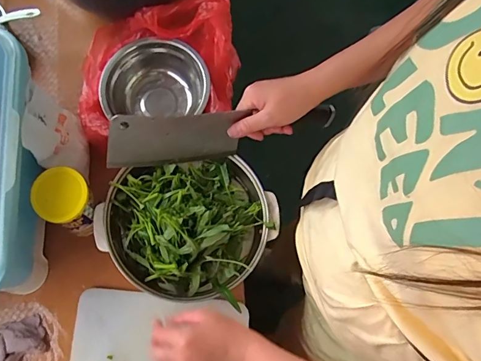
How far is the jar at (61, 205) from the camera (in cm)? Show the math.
Edges: (73, 169), (73, 233)
True span ~ 9.5 cm
Span in pixels = 233 - 169 = 64 px
Focal length ~ 390 px
Distance from the camera = focal length * true span / span in pixels = 390 * 9.5 / 64 = 57.9 cm
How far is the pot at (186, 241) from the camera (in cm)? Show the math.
Edges: (93, 231), (279, 231)
True span ~ 27.8 cm
Span in pixels = 279 - 93 = 186 px
Distance from the camera = focal length * true span / span in pixels = 390 * 27.8 / 186 = 58.3 cm
